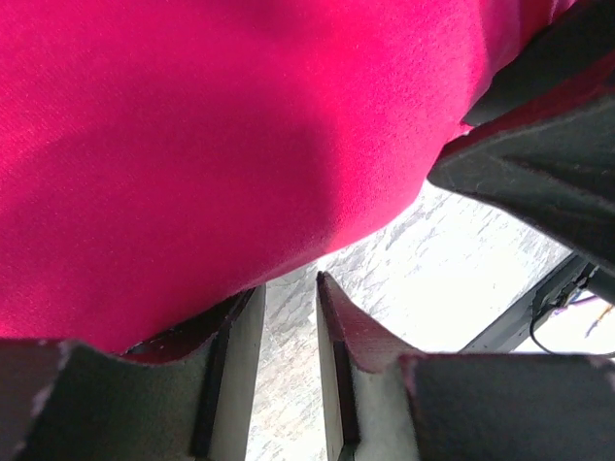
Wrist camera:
1. Need the closer of the point at 445,335 and the point at 574,95 to the camera. Use a full sentence.
Of the point at 574,95 and the point at 445,335, the one nearer the lens is the point at 574,95.
2. Am I right that the point at 523,345 is closer to the camera than the point at 222,280, or not? True or false?
false
3. What depth would a depth sensor at the camera report for the point at 234,291? Use a full sentence.
The point at 234,291 has a depth from the camera of 9.9 centimeters.
